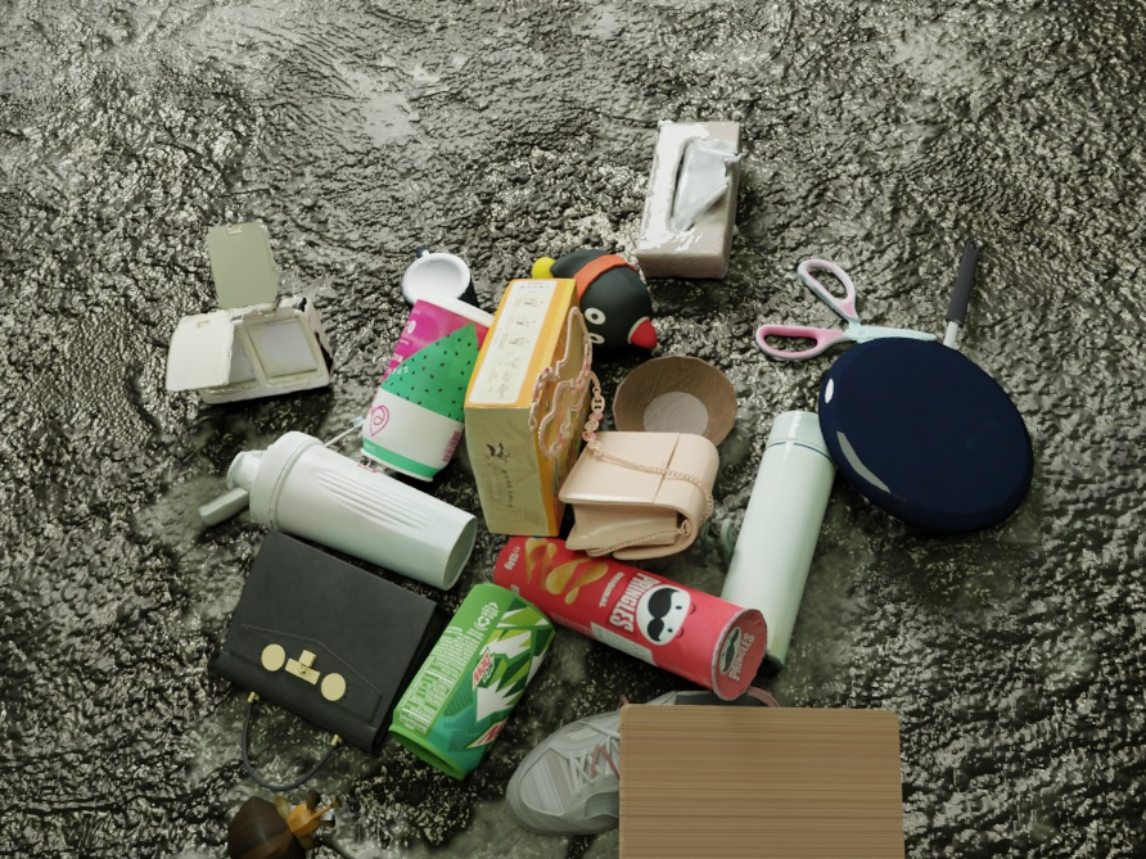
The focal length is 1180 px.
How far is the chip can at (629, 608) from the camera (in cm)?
96.6
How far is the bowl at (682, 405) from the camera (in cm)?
111.7
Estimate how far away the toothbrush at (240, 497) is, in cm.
115.5
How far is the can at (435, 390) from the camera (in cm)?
111.3
